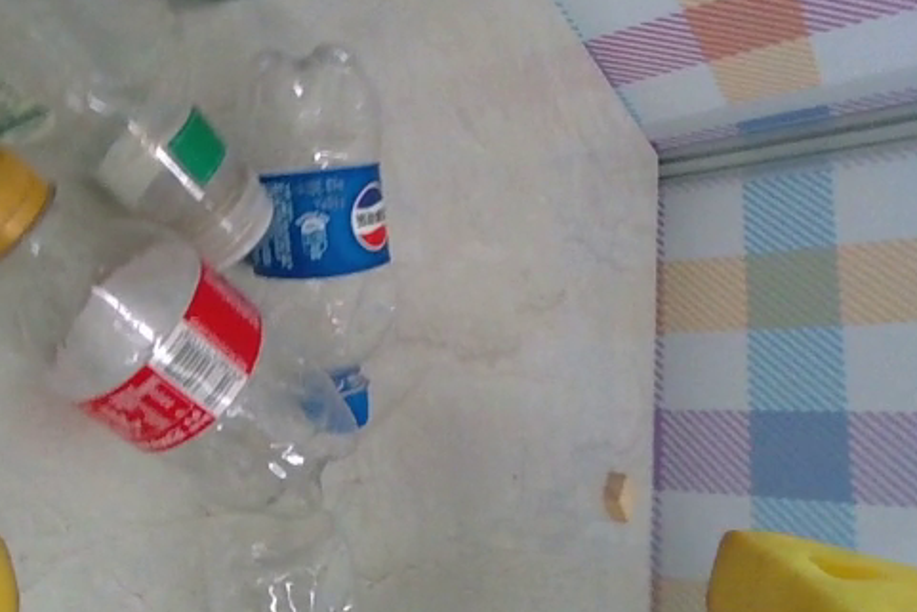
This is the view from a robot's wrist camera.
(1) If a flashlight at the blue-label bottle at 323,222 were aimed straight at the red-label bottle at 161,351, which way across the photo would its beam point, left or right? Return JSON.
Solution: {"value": "left"}
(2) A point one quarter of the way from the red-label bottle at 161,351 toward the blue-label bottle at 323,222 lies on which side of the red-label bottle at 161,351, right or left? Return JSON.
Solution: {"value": "right"}
